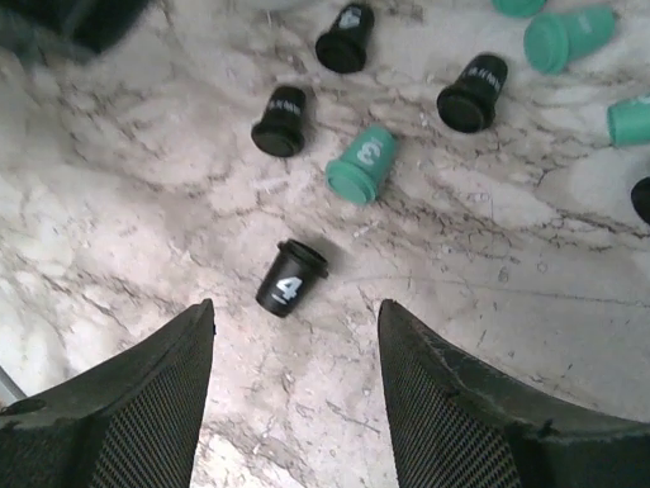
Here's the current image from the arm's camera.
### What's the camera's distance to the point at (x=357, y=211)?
about 32.8 cm

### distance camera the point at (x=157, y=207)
about 36.0 cm

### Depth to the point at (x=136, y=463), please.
about 7.8 cm

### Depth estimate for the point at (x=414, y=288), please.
about 30.7 cm

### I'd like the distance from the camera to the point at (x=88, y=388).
about 8.1 cm

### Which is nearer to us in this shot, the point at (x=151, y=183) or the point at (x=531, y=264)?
the point at (x=531, y=264)

